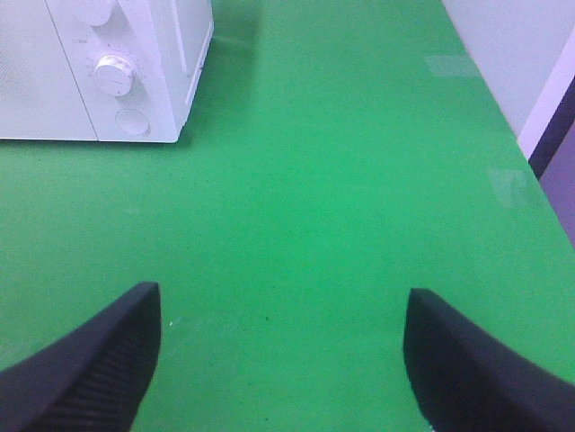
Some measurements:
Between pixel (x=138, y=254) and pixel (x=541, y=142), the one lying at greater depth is pixel (x=541, y=142).
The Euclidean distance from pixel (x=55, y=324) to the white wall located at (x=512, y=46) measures 60.7 centimetres.
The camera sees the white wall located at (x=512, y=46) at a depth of 58.2 centimetres.
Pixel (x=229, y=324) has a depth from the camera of 39.5 centimetres.
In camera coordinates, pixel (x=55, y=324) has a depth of 39.2 centimetres.
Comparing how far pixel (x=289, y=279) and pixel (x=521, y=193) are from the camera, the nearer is pixel (x=289, y=279).
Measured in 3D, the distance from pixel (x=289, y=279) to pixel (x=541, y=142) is 38.6 centimetres.
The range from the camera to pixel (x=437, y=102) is 61.4 centimetres.
